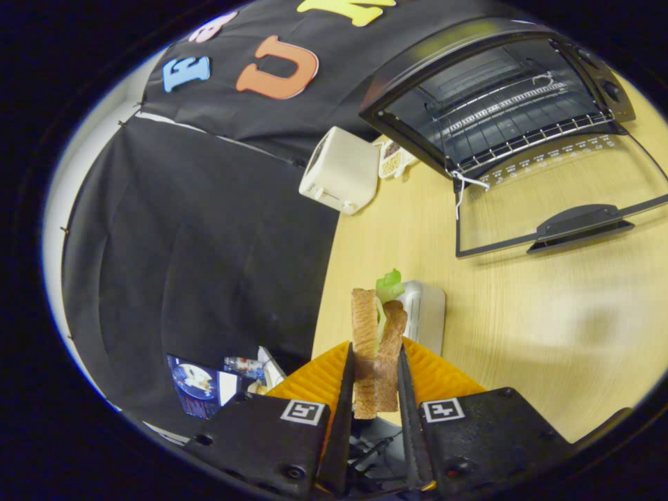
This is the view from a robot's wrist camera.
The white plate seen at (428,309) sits twenty-two centimetres from the camera.
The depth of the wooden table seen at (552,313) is thirteen centimetres.
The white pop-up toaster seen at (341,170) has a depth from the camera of forty-four centimetres.
